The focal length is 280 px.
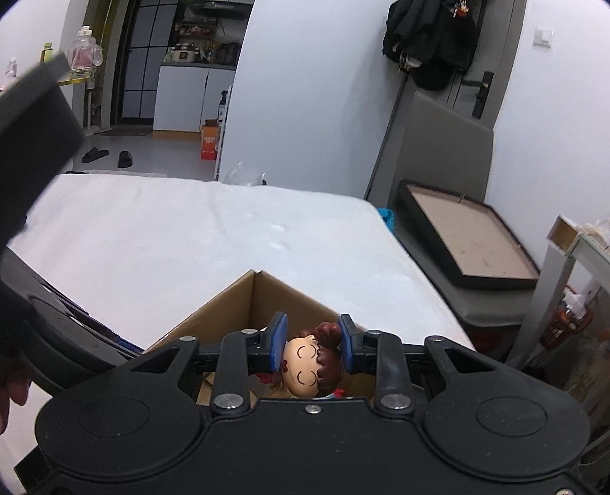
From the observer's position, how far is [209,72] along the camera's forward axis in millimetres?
2048

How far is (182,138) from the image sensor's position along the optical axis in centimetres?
233.5

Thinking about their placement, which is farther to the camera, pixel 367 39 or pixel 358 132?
pixel 358 132

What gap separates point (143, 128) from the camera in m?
2.447

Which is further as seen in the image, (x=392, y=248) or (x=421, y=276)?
(x=392, y=248)

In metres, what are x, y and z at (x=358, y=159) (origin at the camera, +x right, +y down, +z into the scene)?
(0.273, -0.539, 1.615)

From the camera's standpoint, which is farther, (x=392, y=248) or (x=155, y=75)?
(x=155, y=75)

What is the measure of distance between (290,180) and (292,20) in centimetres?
91.8

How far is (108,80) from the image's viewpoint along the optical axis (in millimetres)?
2075

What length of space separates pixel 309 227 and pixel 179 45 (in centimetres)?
265.5

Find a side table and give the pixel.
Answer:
(572,243)

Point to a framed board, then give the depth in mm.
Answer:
(469, 236), 676 mm

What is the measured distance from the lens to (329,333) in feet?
0.381

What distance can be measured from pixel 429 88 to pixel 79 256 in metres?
1.408

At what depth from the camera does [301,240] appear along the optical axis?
19.69 inches

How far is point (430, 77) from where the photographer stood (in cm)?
102.9

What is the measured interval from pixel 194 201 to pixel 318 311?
409mm

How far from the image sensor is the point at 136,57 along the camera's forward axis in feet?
6.932

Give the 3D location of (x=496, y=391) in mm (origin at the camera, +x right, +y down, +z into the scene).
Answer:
(45, 34, 52)
